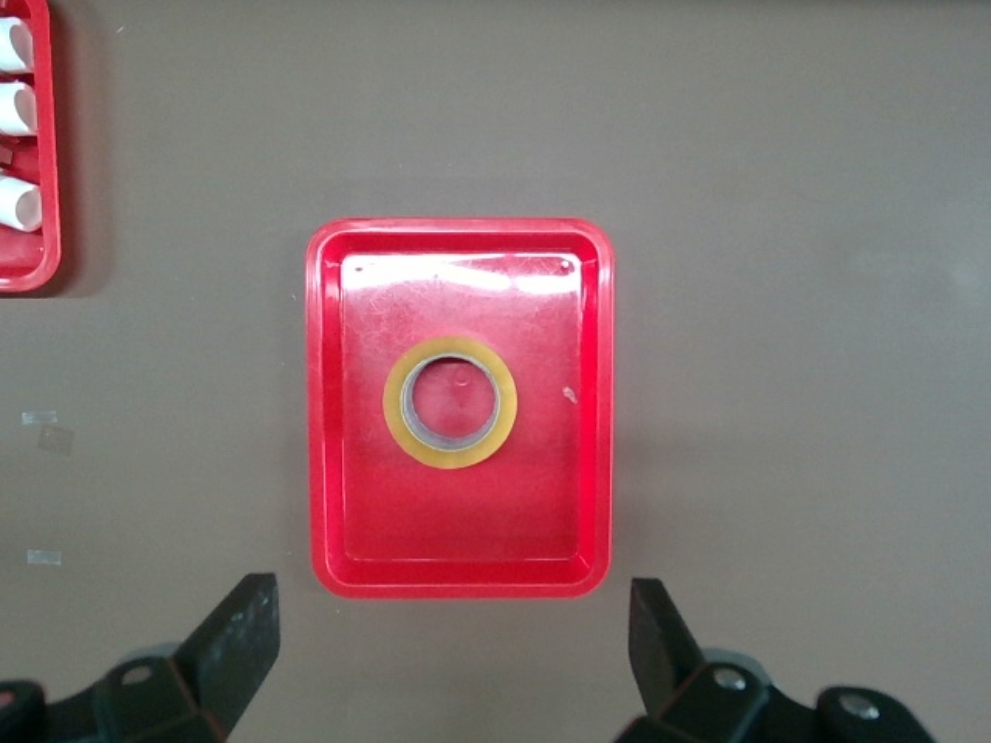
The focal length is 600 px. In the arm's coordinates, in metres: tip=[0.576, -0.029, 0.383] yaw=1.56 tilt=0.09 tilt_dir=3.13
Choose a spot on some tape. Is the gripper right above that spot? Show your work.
Tape: pixel (445, 452)
Where the gripper would land: (483, 433)
Gap right in the picture ≈ -0.032 m
Gap up in the picture ≈ -0.015 m
Picture right, in the arm's axes = (cos(yaw), sin(yaw)) = (cos(1.56), sin(1.56)) = (0.011, 1.000)
Picture up, in the arm's axes = (-sin(yaw), cos(yaw)) = (-1.000, 0.011)
Move = gap right * picture right + gap up * picture up = -0.032 * (0.011, 1.000) + (-0.015) * (-1.000, 0.011) = (0.015, -0.032) m
Target = tip + move = (0.576, -0.029) + (0.015, -0.032) = (0.591, -0.061) m
Distance to move = sqrt(0.015^2 + (-0.032)^2) = 0.035 m
Lined up (within 0.02 m)? 0.035 >= 0.02, so no
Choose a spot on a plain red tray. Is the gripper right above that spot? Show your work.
Plain red tray: pixel (514, 525)
Where the gripper would land: (483, 433)
Gap right in the picture ≈ 0.027 m
Gap up in the picture ≈ -0.093 m
Picture right, in the arm's axes = (cos(yaw), sin(yaw)) = (cos(1.56), sin(1.56)) = (0.011, 1.000)
Picture up, in the arm's axes = (-sin(yaw), cos(yaw)) = (-1.000, 0.011)
Move = gap right * picture right + gap up * picture up = 0.027 * (0.011, 1.000) + (-0.093) * (-1.000, 0.011) = (0.093, 0.026) m
Target = tip + move = (0.576, -0.029) + (0.093, 0.026) = (0.669, -0.003) m
Distance to move = sqrt(0.093^2 + 0.026^2) = 0.097 m
Lined up (within 0.02 m)? 0.097 >= 0.02, so no
